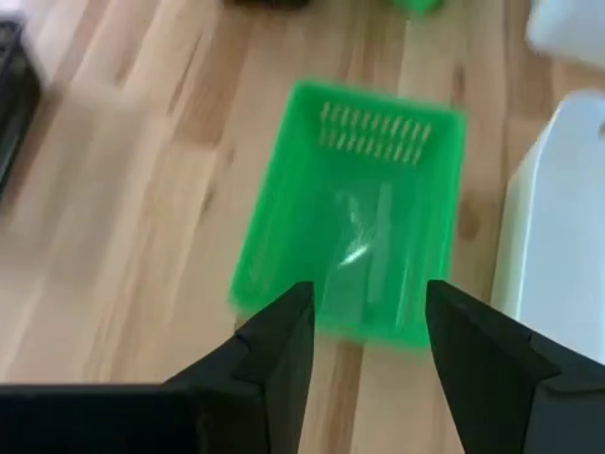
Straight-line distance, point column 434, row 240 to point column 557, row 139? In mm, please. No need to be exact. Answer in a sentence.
The estimated distance from point column 557, row 139 to point column 434, row 240 is 119 millimetres.

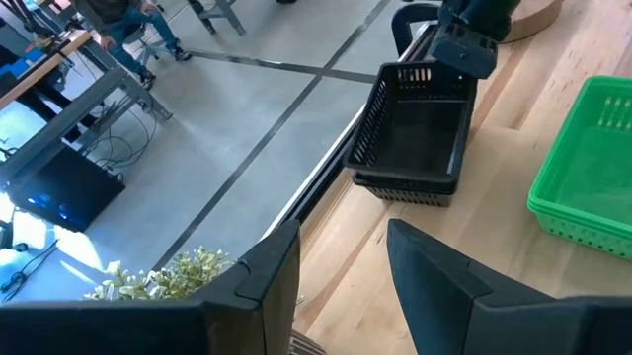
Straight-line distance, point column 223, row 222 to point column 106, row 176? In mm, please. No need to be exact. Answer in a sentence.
The estimated distance from point column 106, row 176 to point column 223, row 222 is 1263 millimetres.

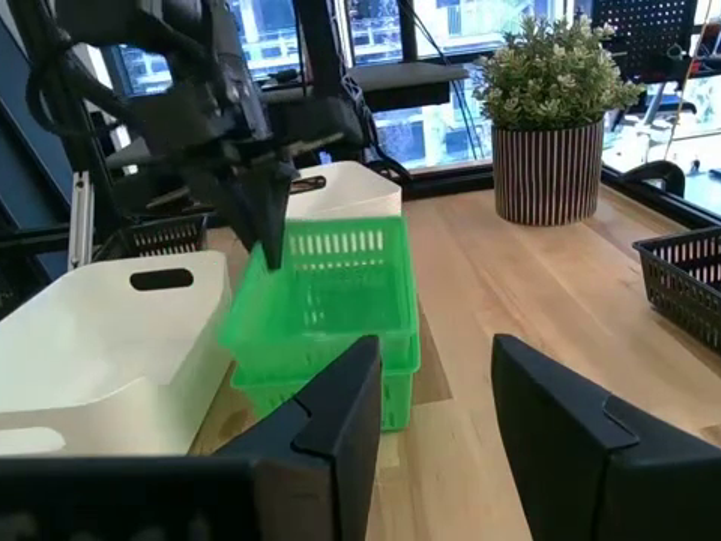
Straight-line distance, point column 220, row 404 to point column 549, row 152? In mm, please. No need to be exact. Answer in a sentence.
The estimated distance from point column 549, row 152 to point column 220, row 404 is 432 millimetres.

